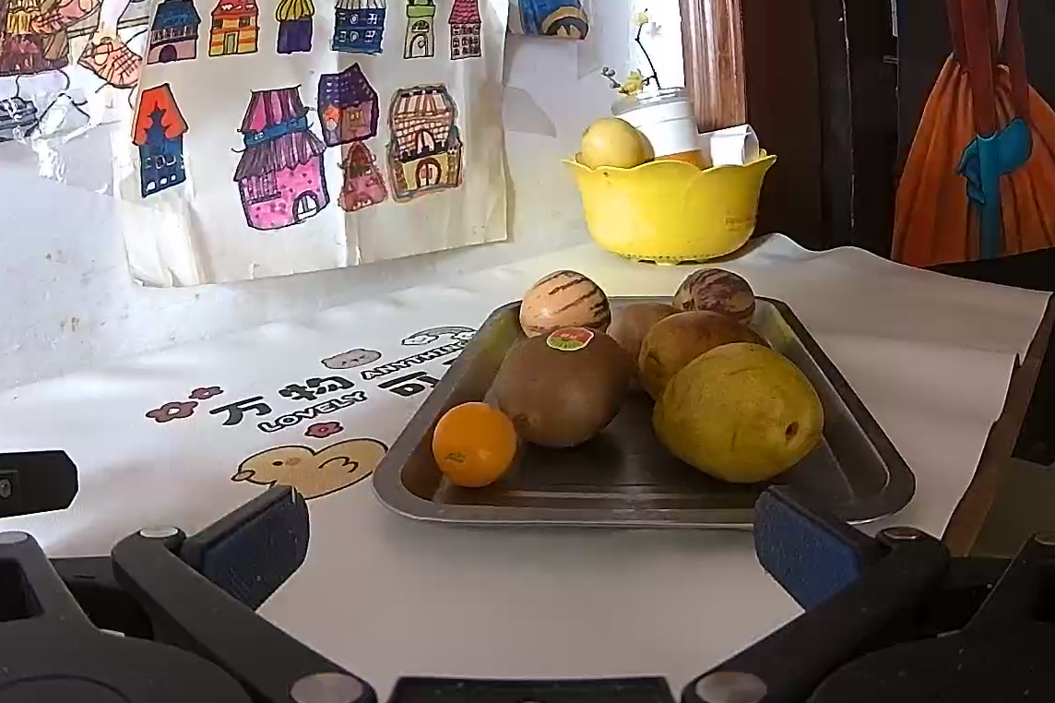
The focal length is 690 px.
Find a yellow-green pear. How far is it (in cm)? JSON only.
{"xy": [738, 413], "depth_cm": 23.9}
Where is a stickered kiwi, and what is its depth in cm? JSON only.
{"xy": [561, 392], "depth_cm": 28.3}
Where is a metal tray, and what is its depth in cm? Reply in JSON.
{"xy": [856, 503], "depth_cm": 21.6}
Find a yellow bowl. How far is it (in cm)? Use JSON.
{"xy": [671, 210], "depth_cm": 60.4}
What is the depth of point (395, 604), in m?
0.203
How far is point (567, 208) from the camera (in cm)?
74.3
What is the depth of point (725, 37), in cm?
69.3
